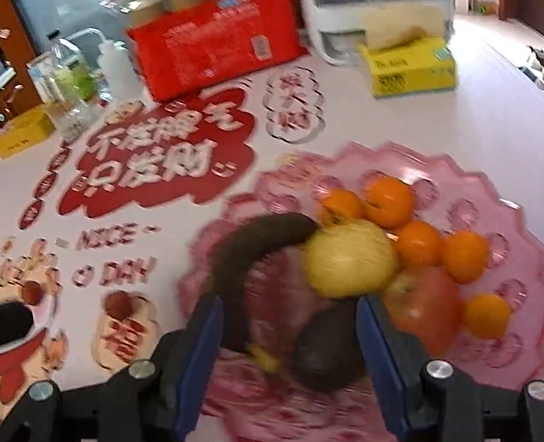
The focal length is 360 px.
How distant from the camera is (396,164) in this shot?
0.992 feet

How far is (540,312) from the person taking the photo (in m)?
0.182

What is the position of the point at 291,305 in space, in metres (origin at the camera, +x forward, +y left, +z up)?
(0.301, -0.016, -0.074)

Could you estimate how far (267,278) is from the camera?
0.982ft

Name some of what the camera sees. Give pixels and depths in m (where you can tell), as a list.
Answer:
- dark banana (254, 257): 0.267 m
- pink scalloped plate (514, 384)
- yellow pear (352, 257): 0.248 m
- yellow tissue box (410, 66): 0.430 m
- red apple (427, 303): 0.215 m
- dark avocado (329, 349): 0.217 m

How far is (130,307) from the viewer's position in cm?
32.4

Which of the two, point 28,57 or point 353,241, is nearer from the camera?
point 353,241

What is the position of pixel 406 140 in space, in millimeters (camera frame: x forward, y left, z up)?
(405, -165, 99)

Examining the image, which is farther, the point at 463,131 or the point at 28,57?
the point at 28,57

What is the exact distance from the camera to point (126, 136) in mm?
559

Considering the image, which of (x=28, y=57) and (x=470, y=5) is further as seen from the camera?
(x=470, y=5)

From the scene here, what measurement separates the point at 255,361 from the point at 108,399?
0.184m

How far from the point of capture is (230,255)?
0.260m

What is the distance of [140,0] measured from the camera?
0.471m

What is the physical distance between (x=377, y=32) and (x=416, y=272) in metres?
0.365

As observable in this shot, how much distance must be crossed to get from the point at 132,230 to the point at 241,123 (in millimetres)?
218

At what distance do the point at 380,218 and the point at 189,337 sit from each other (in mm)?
215

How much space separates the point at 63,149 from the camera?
1.959 ft
